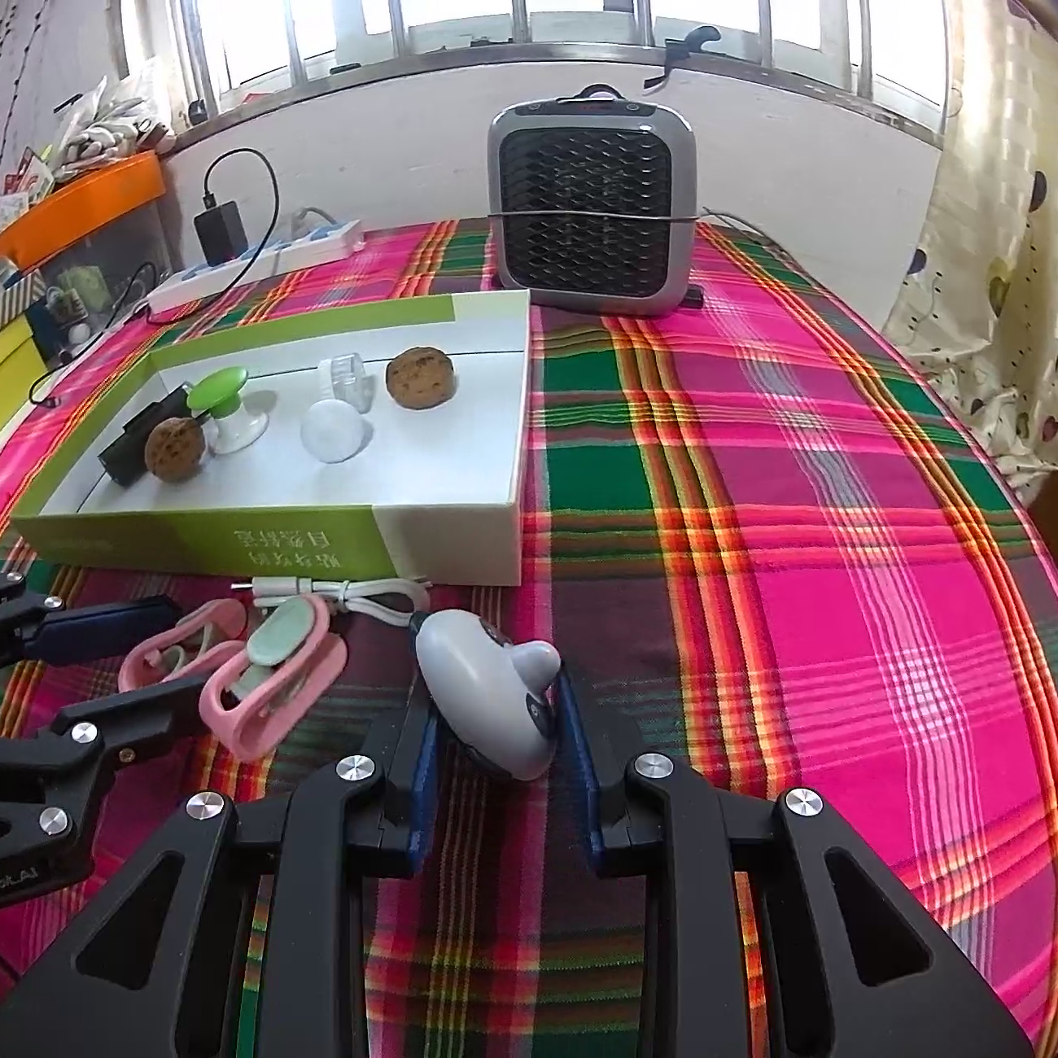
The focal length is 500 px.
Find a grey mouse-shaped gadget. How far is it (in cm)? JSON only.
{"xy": [485, 684], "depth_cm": 9.7}
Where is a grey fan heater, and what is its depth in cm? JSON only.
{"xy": [591, 216], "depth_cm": 22.1}
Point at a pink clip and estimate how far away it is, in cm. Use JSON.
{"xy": [176, 652], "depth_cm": 13.3}
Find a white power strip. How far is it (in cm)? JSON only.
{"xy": [265, 265], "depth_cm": 40.7}
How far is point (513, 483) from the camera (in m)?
0.128
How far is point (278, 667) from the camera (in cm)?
11.9
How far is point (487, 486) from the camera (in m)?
0.179
